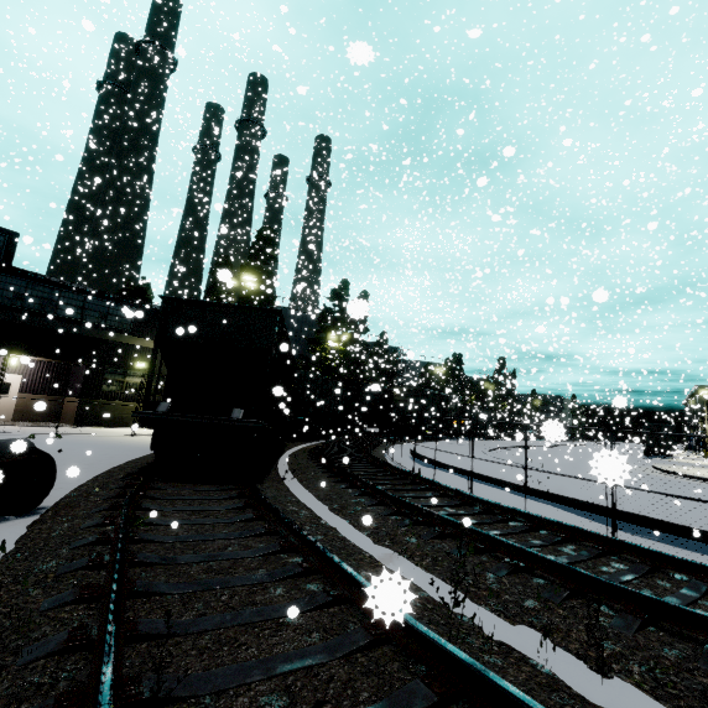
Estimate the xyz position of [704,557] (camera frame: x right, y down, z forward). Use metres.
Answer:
(7.06, 4.09, 7.92)

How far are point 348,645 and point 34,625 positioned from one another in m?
2.47

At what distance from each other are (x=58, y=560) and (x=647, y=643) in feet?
19.8

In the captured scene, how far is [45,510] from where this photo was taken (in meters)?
6.61

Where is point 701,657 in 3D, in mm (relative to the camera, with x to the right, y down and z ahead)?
(2984, 2605, 3406)

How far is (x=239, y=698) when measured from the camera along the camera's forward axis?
2597 millimetres

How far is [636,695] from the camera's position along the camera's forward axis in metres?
3.07

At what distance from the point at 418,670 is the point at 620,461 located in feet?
7.50

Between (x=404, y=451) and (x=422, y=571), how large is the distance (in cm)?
2379

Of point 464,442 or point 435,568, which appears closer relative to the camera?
point 435,568

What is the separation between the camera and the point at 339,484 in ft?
34.6

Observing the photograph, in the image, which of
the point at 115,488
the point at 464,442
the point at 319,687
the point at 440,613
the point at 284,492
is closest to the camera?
the point at 319,687

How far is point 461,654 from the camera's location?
110 inches

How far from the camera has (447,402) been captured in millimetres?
43567

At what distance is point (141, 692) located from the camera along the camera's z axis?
2.45 meters

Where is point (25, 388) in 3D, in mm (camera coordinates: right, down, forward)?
(-17916, 1836, 22128)

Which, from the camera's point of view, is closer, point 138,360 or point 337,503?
point 337,503

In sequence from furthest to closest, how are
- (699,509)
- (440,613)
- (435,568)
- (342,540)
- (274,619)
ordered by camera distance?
1. (699,509)
2. (342,540)
3. (435,568)
4. (440,613)
5. (274,619)

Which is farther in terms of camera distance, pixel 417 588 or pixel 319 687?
pixel 417 588

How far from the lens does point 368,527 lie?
23.0 ft

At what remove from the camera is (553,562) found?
16.2 ft

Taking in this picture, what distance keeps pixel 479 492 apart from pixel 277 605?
9567mm

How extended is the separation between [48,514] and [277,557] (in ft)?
13.3
